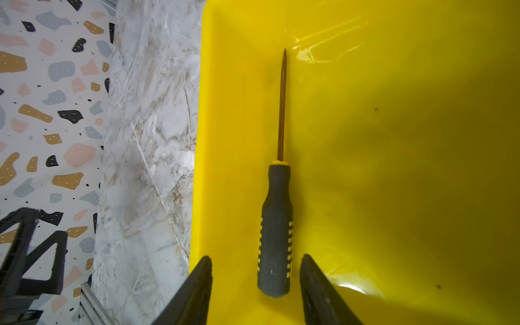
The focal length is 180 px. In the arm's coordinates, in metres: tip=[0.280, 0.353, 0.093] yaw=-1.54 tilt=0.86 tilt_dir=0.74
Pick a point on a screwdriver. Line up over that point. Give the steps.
Screwdriver: pixel (276, 224)
Spot straight below the gripper: (291, 244)
Error right in the picture ≈ -0.008 m
Error up in the picture ≈ 0.012 m
Picture right, in the arm's axes = (cos(yaw), sin(yaw)) = (cos(-1.54), sin(-1.54)) = (0.031, -1.000)
Picture up, in the arm's axes = (-sin(yaw), cos(yaw)) = (1.000, 0.031)
Move = error right × picture right + error up × picture up = -0.008 × (0.031, -1.000) + 0.012 × (1.000, 0.031) = (0.012, 0.008) m
New position = tip + move = (0.280, 0.353) + (0.012, 0.008) = (0.292, 0.361) m
Length of the move = √(0.012² + 0.008²) = 0.014 m
Lined up before moving (within 0.02 m)? 0.014 < 0.02, so yes
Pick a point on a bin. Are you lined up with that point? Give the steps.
Bin: pixel (393, 141)
Spot straight below the gripper: (291, 244)
Error right in the picture ≈ 0.064 m
Error up in the picture ≈ 0.064 m
Picture right, in the arm's axes = (cos(yaw), sin(yaw)) = (cos(-1.54), sin(-1.54)) = (0.031, -1.000)
Picture up, in the arm's axes = (-sin(yaw), cos(yaw)) = (1.000, 0.031)
Move = error right × picture right + error up × picture up = 0.064 × (0.031, -1.000) + 0.064 × (1.000, 0.031) = (0.066, -0.062) m
New position = tip + move = (0.280, 0.353) + (0.066, -0.062) = (0.346, 0.291) m
Length of the move = √(0.066² + (-0.062)²) = 0.091 m
Lined up (within 0.02 m)? 0.091 ≥ 0.02, so no
